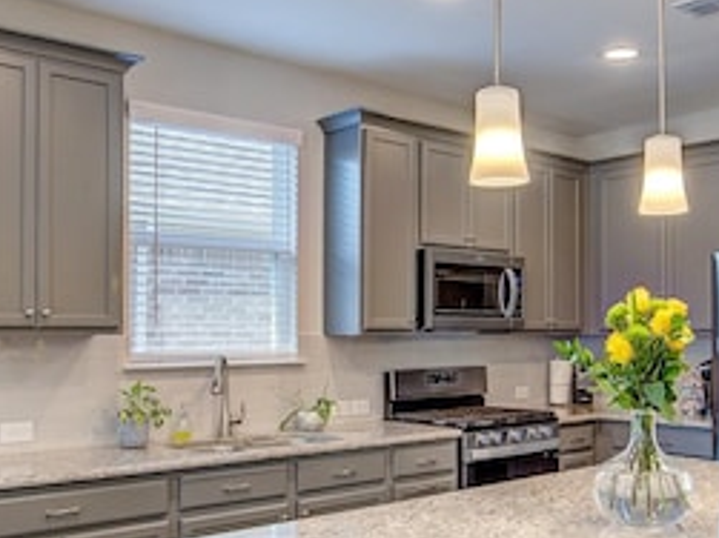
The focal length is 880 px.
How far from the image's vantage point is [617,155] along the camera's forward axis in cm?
576

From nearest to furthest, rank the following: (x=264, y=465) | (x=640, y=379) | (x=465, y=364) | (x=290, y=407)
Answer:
(x=640, y=379) → (x=264, y=465) → (x=290, y=407) → (x=465, y=364)

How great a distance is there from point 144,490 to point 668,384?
2046 millimetres

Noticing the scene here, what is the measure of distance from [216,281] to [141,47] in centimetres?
111

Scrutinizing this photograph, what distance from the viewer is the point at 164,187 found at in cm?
411

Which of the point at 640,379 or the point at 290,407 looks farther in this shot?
the point at 290,407

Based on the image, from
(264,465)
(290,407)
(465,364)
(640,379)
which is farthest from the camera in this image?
(465,364)

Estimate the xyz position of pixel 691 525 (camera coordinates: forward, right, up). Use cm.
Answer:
(213, 84, -65)

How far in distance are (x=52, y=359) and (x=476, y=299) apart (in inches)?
88.2

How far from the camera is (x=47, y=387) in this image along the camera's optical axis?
12.2 feet

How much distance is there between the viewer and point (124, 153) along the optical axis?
3879mm

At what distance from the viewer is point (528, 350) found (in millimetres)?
5661

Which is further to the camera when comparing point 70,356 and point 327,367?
point 327,367

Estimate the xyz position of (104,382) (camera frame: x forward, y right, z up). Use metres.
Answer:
(3.85, -1.08, -0.49)

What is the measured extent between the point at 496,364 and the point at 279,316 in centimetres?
166

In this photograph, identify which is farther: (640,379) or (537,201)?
(537,201)

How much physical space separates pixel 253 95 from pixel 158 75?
0.49 m

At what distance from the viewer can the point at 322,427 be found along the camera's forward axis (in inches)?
170

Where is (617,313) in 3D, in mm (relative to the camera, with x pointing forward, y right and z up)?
(2145, 648, -113)

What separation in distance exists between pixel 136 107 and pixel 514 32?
1.73 metres

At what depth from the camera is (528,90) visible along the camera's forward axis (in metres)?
5.00

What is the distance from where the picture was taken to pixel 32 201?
11.3 ft

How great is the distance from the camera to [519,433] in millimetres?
4569
